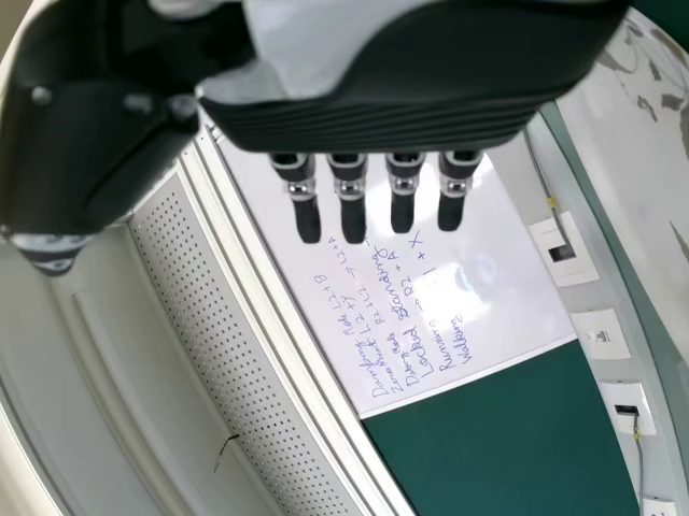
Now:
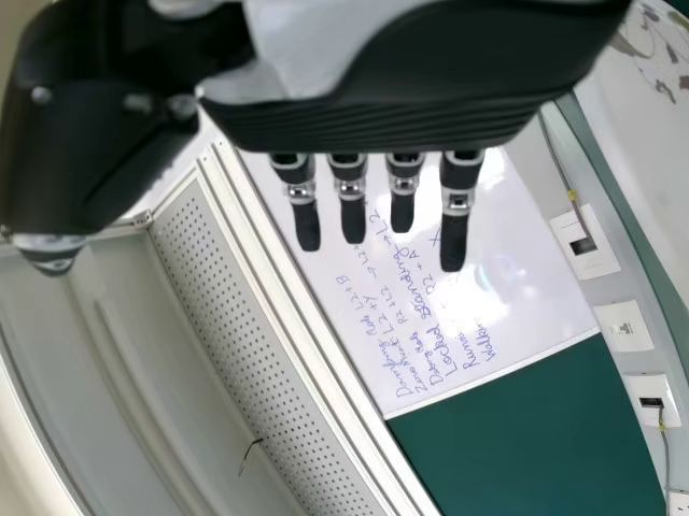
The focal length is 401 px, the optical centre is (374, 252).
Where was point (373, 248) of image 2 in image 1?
[352, 249]
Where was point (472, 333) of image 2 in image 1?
[448, 336]
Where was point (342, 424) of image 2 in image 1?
[318, 422]
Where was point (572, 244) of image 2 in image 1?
[550, 251]
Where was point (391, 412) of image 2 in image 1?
[367, 411]
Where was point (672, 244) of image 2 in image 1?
[649, 258]
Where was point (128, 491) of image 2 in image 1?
[104, 486]
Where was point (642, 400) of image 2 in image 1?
[617, 407]
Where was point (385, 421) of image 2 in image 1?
[361, 421]
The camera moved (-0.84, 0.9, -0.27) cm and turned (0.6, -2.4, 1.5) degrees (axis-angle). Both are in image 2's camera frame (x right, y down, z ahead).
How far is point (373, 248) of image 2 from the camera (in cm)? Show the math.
Match in image 1: (352, 249)
Lens distortion: small
Corrected for the turn = (352, 249) rotated by (-0.6, 2.4, -1.5) degrees = (369, 254)
Disparity in y = 254 - 248 = 6 px, too small to triangulate
Depth ≈ 78.5 cm
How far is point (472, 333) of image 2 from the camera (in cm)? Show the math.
Match in image 1: (448, 336)
Lens distortion: small
Corrected for the turn = (448, 336) rotated by (-0.6, 2.4, -1.5) degrees = (468, 339)
Disparity in y = 339 - 333 = 6 px, too small to triangulate
Depth ≈ 73.8 cm
